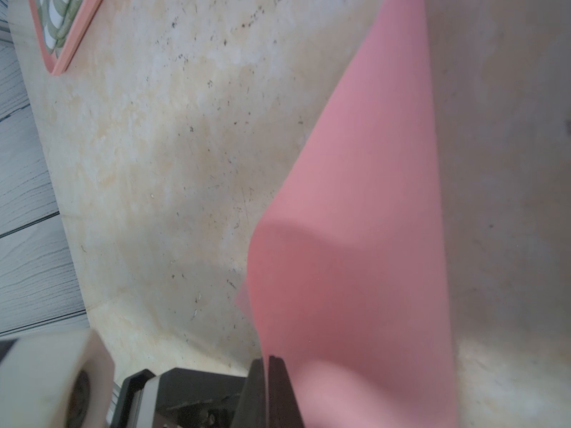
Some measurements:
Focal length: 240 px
Which one's nearer, the point at [25, 58] or the point at [28, 111]? Reply in plain English.

The point at [25, 58], I think.

Which one's nearer, the point at [496, 55] or the point at [309, 40]? Reply in plain English.

The point at [496, 55], I think.

Which one's nearer, the point at [223, 26] or the point at [130, 29]? Reply in plain English.

The point at [223, 26], I think.

What is the distance between the camera and the point at [31, 244] (cm)? Reply in plain English.

46.3 centimeters from the camera.

How far is the point at [28, 111] located from the point at [496, 55] (cm)? Reply in plain English.

My estimate is 74.7 centimeters.

